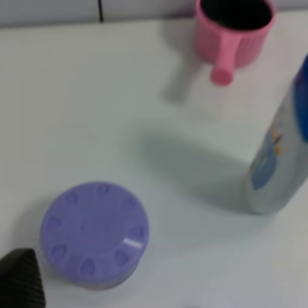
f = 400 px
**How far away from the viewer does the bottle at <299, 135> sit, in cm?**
Roughly 26.5 cm from the viewpoint.

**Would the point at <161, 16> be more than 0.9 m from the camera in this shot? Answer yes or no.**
no

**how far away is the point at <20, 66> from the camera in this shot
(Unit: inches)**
That's 19.2 in.

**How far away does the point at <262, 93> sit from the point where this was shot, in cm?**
Its depth is about 46.6 cm.

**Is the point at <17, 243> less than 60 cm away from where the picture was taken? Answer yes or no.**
yes

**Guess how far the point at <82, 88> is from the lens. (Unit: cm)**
Depth: 46.8 cm.

